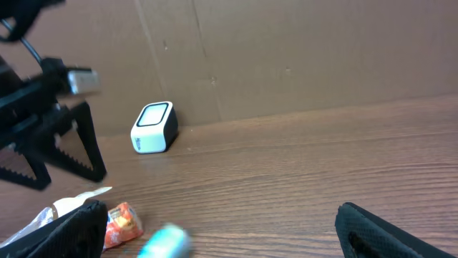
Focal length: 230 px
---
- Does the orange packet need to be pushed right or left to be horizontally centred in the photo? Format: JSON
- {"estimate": "right"}
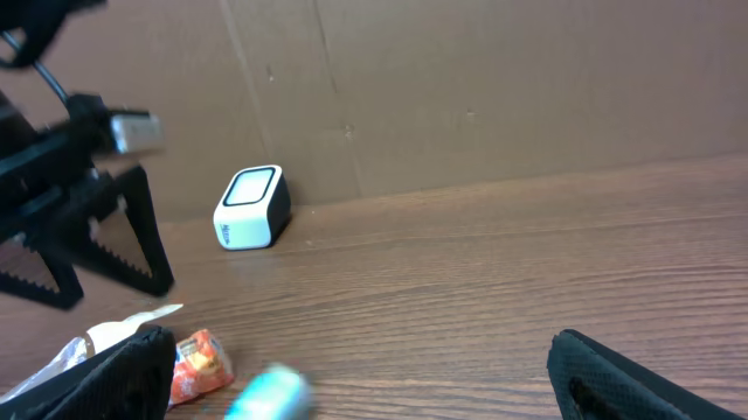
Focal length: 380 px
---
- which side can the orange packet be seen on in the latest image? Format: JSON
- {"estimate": "left"}
